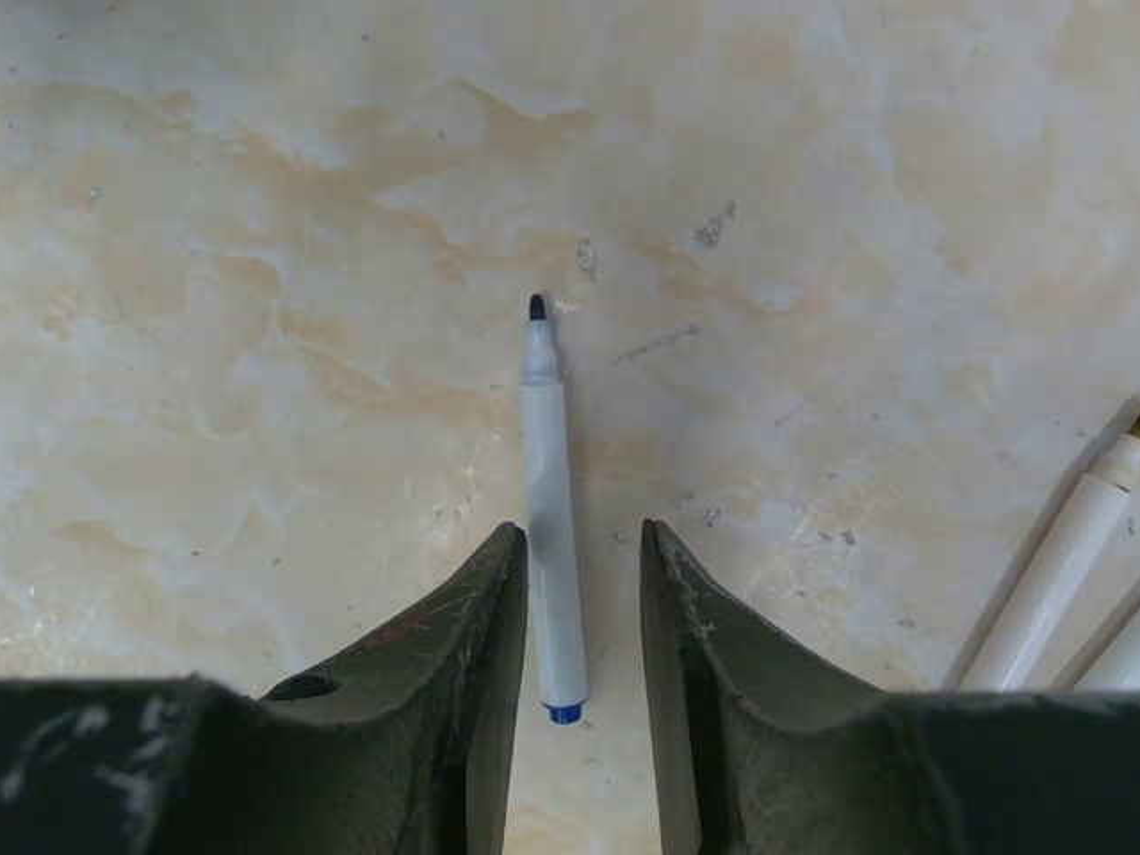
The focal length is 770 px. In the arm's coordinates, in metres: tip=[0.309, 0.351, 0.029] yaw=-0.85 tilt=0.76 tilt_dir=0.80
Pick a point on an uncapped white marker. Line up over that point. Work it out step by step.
Uncapped white marker: pixel (547, 483)
Where the gripper would land: (588, 525)
Error right in the image ~ -0.008 m
Error up in the image ~ 0.009 m
Image right, in the arm's axes = (cos(yaw), sin(yaw)) = (cos(-0.85), sin(-0.85)) = (0.660, -0.751)
Image up, in the arm's axes = (-sin(yaw), cos(yaw)) = (0.751, 0.660)
Move = error right * image right + error up * image up = -0.008 * (0.660, -0.751) + 0.009 * (0.751, 0.660) = (0.001, 0.012) m
Target = tip + move = (0.309, 0.351) + (0.001, 0.012) = (0.310, 0.363) m
Distance to move = sqrt(0.001**2 + 0.012**2) = 0.012 m
Already lined up (within 0.02 m)? 0.012 < 0.02, so yes
